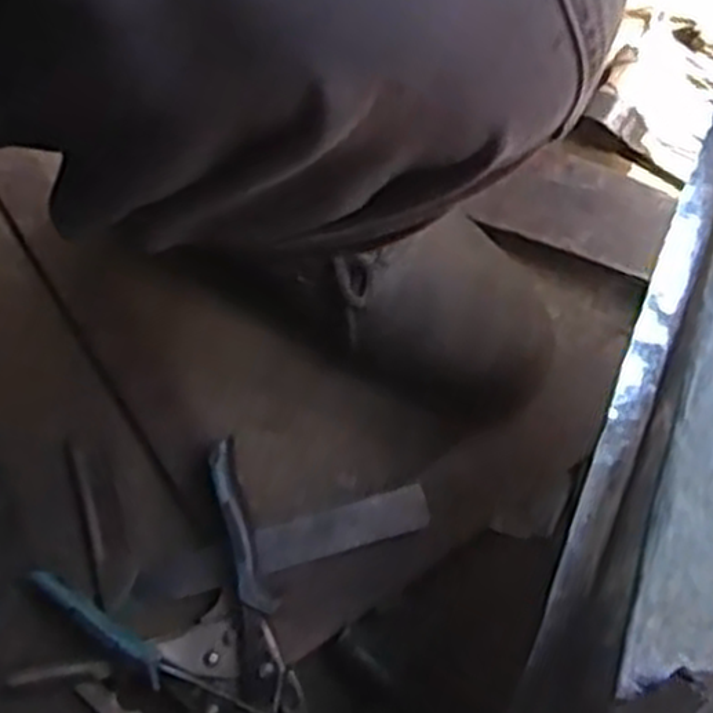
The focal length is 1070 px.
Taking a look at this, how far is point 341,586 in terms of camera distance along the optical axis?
665mm

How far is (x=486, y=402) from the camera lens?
0.648 m

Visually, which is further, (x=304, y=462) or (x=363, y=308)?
(x=304, y=462)

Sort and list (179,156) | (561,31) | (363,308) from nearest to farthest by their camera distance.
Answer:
(561,31)
(179,156)
(363,308)

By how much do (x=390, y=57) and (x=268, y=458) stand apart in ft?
1.648

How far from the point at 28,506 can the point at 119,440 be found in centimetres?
6.9

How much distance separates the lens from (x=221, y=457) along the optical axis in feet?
2.181

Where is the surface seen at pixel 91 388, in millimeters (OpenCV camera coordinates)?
(-173, 20, 709)

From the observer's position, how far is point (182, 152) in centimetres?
26.4

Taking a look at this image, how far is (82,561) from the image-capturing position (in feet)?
2.240

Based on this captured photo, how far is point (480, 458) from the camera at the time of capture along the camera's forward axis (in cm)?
67.7

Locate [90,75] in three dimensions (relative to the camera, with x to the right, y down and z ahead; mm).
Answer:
(-64, -68, 255)

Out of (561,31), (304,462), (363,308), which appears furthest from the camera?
(304,462)

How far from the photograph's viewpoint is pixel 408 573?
0.667m

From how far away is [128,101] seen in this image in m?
0.256

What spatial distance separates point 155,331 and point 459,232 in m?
0.211

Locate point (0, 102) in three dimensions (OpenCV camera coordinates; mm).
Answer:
(-101, -72, 304)

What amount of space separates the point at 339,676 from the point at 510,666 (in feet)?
0.335

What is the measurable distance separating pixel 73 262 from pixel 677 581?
0.459 metres

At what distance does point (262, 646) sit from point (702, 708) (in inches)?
12.88

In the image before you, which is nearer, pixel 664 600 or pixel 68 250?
pixel 664 600

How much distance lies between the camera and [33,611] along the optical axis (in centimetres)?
66.2

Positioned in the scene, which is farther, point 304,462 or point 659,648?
point 304,462
